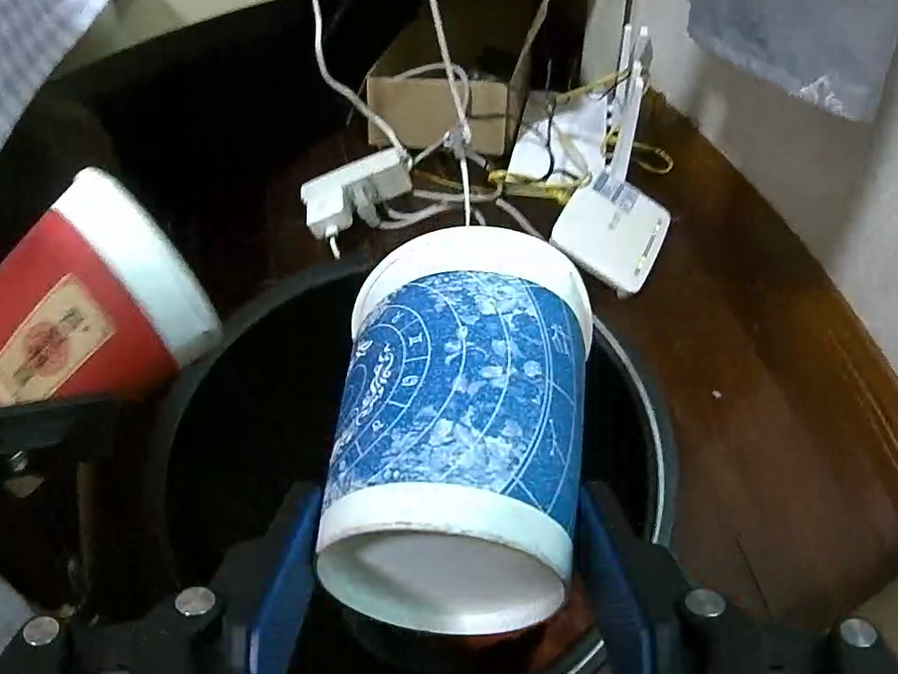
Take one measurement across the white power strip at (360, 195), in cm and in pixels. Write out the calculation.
True size ≈ 13.7 cm
Edge pixels: (305, 218), (409, 175)
Size in the image = sqrt((409 - 305)^2 + (218 - 175)^2) = 113 px
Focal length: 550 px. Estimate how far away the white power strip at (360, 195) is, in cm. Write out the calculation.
Distance = focal length * true size / size in the image = 550 * 13.7 / 113 = 66.7 cm
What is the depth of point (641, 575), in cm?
8.2
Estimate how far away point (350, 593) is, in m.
0.11
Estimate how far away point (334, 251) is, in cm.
62.9
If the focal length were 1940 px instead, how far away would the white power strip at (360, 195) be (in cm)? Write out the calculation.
Distance = focal length * true size / size in the image = 1940 * 13.7 / 113 = 235.2 cm
